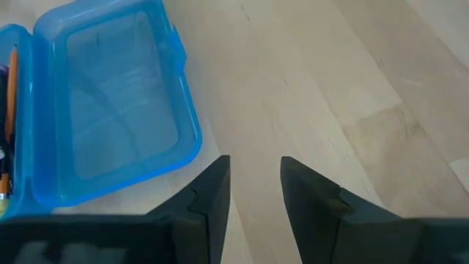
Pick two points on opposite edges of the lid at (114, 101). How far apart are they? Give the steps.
True size ~ 14.7 cm
Endpoints: (33, 105), (190, 98)
Apparent size = sqrt((190 - 33)**2 + (105 - 98)**2) = 157 px
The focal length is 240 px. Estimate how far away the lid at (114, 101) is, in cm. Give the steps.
Distance from the camera = focal length * true size / apparent size = 240 * 14.7 / 157 = 22.5 cm
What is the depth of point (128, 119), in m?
0.227
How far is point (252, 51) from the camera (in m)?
0.218
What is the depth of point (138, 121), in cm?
22.3
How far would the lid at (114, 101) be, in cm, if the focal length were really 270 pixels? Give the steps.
Distance from the camera = focal length * true size / apparent size = 270 * 14.7 / 157 = 25.3 cm
